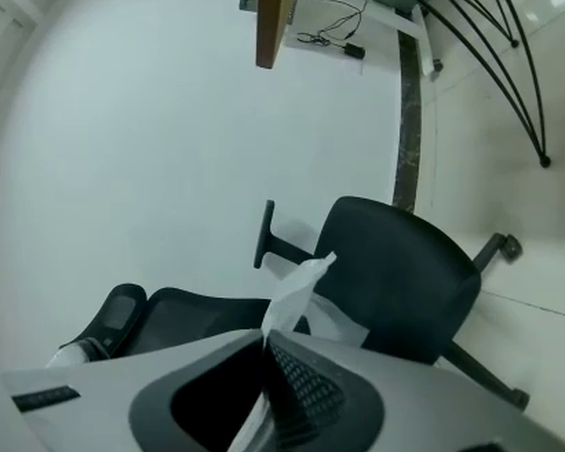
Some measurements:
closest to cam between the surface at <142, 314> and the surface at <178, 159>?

the surface at <142, 314>

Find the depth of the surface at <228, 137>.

764 millimeters

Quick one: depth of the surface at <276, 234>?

793 millimeters

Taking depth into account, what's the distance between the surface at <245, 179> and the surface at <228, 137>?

190 millimeters

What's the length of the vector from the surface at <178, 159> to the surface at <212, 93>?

319 millimeters

